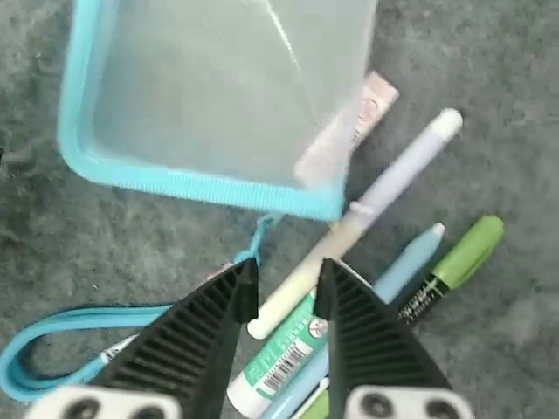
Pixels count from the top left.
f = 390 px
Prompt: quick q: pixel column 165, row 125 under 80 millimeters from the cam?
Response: no

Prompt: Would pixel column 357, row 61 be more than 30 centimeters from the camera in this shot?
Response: no

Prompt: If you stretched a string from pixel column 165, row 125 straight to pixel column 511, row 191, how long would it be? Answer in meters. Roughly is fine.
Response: about 0.17 meters

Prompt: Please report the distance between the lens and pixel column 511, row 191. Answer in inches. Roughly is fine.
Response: about 8 inches

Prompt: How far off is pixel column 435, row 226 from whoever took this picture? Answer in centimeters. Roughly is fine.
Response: about 19 centimeters

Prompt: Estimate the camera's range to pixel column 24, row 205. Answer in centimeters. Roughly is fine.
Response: about 18 centimeters

